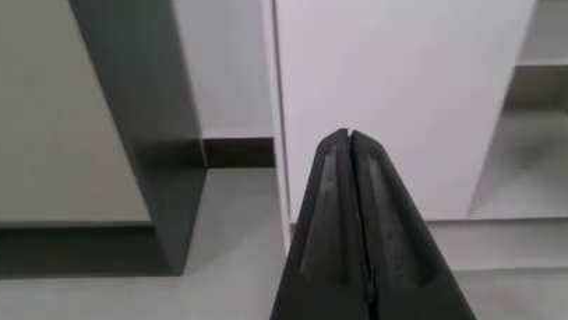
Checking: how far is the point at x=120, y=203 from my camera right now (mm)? In this image, the depth of the point at x=120, y=203 is roughly 573 mm.
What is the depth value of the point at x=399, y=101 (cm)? The camera is separated from the point at x=399, y=101 by 44.9 cm.
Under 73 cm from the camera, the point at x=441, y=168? yes
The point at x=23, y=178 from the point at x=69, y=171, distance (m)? The point at x=23, y=178 and the point at x=69, y=171 are 0.059 m apart.
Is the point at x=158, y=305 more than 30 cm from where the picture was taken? yes
